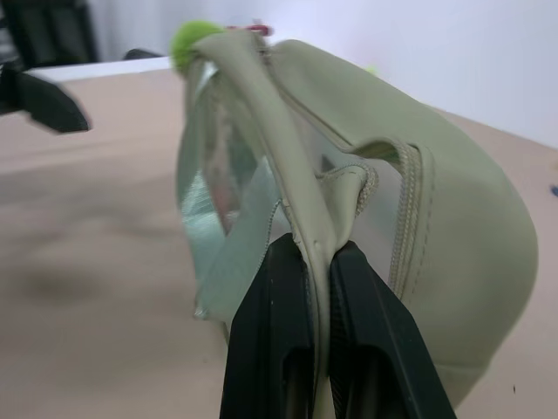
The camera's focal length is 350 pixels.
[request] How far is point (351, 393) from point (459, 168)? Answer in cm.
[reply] 6.4 centimetres
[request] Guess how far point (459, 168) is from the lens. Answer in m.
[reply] 0.092 metres
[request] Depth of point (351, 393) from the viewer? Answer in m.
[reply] 0.064 metres
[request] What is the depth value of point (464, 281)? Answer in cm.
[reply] 9.6 centimetres
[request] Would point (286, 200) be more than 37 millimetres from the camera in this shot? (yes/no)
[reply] yes
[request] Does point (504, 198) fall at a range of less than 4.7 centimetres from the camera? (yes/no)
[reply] no
